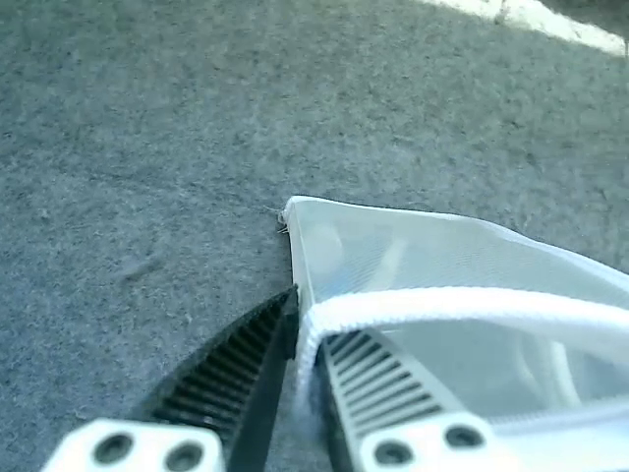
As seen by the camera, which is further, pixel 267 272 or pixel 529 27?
pixel 529 27

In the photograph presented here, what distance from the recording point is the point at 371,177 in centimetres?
31.0

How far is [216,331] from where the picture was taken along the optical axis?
0.960 feet

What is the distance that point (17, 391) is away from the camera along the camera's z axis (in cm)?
28.3

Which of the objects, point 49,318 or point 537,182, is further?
point 537,182

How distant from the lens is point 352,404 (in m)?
0.090

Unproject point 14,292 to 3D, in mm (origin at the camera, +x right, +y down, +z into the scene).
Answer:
(-197, 37, 291)

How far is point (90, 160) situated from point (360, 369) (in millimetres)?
274

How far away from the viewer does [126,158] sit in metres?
0.305

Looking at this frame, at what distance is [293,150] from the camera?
31.1 centimetres

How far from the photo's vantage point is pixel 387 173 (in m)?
0.311

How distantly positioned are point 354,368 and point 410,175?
0.230 metres

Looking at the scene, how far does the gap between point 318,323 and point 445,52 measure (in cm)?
28.0

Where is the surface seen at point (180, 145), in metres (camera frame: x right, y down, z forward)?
(-0.093, -0.063, 0.308)

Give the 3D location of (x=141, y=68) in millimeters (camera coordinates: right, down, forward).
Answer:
(-123, -118, 314)

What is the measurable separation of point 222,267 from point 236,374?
0.670 feet

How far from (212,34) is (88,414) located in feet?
0.885

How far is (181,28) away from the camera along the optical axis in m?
0.320

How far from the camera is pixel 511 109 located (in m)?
0.321

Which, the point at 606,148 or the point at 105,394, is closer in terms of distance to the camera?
the point at 105,394

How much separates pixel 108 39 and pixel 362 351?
0.311 meters
